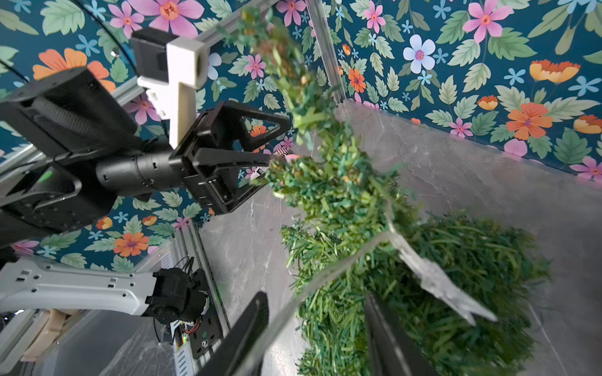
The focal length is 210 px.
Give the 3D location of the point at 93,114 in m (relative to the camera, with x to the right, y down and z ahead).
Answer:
(-0.199, -0.059, 0.191)

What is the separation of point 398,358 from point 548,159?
627mm

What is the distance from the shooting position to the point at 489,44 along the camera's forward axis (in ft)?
1.332

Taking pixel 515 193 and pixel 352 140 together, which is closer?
pixel 352 140

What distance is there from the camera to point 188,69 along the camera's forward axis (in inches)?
6.92

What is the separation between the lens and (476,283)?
0.133 metres

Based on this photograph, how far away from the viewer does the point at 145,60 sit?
16.8 cm

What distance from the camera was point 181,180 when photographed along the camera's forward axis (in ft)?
0.698

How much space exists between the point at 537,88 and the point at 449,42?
0.603 ft

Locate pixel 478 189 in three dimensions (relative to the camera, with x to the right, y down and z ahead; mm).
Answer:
(372, 13, 468)

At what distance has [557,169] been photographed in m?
0.434

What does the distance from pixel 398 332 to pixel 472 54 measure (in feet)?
1.862

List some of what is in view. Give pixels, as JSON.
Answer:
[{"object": "star", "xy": [436, 283]}]

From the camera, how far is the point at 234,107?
0.243m

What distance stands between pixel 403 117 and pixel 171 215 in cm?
83.5

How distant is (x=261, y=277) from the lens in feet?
1.756

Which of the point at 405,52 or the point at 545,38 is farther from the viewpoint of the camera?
the point at 405,52

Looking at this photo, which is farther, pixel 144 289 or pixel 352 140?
pixel 144 289
